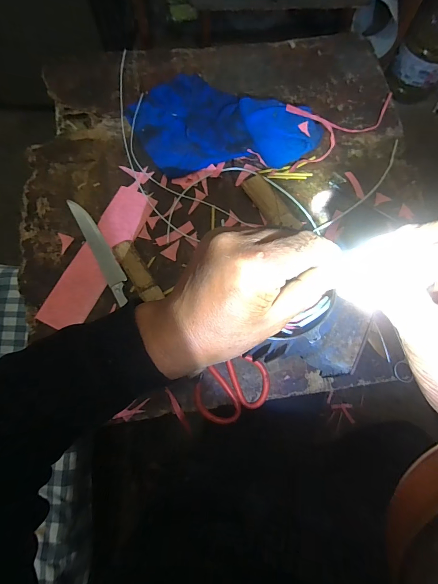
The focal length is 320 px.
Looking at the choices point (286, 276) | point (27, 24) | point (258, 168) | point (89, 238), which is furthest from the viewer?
point (27, 24)

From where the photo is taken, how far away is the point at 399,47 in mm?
1245

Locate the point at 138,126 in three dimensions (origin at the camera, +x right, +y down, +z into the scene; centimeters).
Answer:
(-15.3, -31.5, 60.0)

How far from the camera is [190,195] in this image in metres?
0.569

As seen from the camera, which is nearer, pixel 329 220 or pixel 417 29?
pixel 329 220

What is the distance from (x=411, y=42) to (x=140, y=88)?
1.222m

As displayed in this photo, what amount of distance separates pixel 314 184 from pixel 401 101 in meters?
1.329

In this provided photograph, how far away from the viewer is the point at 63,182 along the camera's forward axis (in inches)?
22.31

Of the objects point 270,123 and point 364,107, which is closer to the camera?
point 270,123

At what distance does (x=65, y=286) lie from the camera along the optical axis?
0.510 metres

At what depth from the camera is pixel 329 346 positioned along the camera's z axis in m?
0.376

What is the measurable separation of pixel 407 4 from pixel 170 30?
86.8 cm

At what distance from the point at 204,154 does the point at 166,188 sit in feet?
0.315

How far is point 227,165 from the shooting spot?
595 millimetres

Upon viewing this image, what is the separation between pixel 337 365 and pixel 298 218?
282 mm

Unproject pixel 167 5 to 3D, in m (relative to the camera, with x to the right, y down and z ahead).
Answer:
(-0.201, -1.114, 1.227)

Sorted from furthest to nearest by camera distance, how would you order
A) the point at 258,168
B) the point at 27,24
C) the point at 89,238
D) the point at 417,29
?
the point at 417,29 > the point at 27,24 > the point at 258,168 > the point at 89,238

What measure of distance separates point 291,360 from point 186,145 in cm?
42.7

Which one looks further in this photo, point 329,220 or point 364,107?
point 364,107

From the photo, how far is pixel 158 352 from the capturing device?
0.220 metres

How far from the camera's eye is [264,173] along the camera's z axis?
587 mm

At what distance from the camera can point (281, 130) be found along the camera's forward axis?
56.8 cm

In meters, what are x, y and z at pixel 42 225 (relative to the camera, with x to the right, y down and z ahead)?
(-0.303, -0.114, 0.541)
